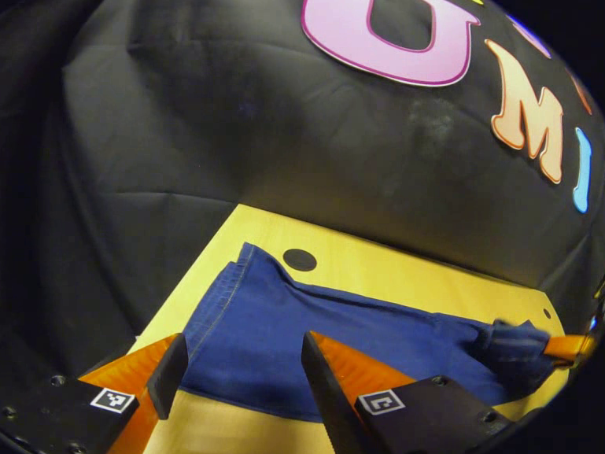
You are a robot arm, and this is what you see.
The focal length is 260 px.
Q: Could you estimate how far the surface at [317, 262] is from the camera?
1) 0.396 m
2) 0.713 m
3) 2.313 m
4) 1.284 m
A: 1
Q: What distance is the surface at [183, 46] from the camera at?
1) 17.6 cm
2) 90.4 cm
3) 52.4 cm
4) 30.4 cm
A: 4
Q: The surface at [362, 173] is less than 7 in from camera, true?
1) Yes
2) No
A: 2
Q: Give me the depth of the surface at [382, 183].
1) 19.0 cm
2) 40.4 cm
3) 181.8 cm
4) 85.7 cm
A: 2
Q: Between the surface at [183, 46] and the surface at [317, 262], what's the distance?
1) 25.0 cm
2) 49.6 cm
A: 2
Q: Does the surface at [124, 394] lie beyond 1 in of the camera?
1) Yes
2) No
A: 1
